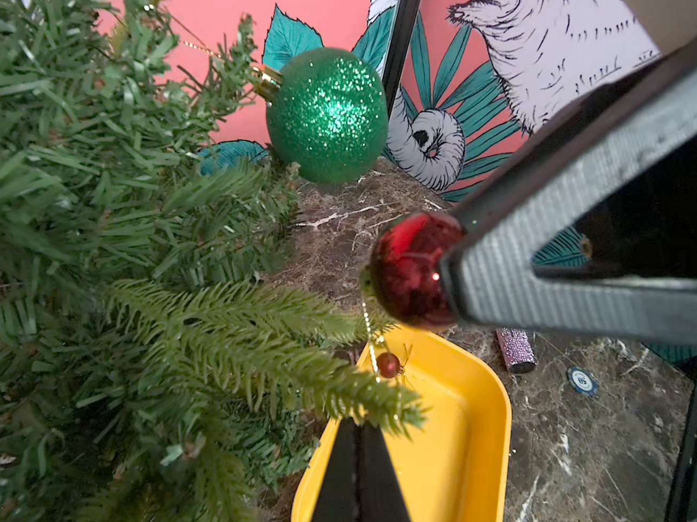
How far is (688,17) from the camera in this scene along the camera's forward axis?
0.275 ft

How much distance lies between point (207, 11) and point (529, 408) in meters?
0.658

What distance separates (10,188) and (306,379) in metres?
0.105

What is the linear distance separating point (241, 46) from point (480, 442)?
1.349 feet

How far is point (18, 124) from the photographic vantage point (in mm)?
110

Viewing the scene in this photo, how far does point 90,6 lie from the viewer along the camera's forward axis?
0.128 metres

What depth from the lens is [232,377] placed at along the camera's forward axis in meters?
0.120

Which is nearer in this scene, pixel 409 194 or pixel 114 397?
pixel 114 397

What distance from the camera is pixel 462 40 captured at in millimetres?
647

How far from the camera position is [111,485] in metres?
0.143

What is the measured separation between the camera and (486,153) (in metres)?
0.700

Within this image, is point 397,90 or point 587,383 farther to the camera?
point 397,90

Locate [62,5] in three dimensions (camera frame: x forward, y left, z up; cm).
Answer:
(12.0, 9.9, 8.3)

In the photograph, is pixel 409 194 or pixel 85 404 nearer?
pixel 85 404

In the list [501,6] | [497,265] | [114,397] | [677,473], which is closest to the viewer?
[497,265]

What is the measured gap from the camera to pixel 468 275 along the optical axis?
65 mm

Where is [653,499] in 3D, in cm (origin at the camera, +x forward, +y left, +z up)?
(41.2, -34.3, -25.0)

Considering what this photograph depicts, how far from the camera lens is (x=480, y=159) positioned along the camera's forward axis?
715 mm

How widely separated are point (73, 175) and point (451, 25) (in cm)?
72.4

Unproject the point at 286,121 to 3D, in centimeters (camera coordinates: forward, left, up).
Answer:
(14.8, 2.6, 5.6)

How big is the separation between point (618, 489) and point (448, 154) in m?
0.588

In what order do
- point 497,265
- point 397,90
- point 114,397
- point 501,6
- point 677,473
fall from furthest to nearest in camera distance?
point 397,90 > point 501,6 > point 677,473 > point 114,397 > point 497,265

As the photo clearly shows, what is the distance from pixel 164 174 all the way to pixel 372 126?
92 millimetres
